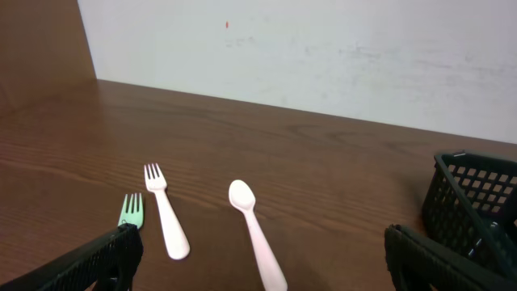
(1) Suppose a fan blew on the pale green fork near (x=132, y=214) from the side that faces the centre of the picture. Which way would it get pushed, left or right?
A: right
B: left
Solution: B
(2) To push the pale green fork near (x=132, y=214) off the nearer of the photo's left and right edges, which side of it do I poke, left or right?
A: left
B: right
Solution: B
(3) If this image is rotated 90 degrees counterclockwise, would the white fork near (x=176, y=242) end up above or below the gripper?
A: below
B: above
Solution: A
